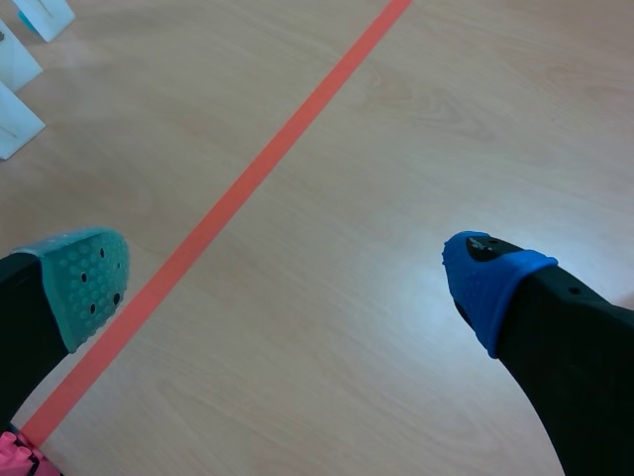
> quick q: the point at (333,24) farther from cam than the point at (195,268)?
Yes
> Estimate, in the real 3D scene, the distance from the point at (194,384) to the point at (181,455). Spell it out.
Five centimetres
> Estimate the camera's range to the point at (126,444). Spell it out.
Twenty-seven centimetres
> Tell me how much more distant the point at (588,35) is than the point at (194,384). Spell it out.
Thirteen centimetres
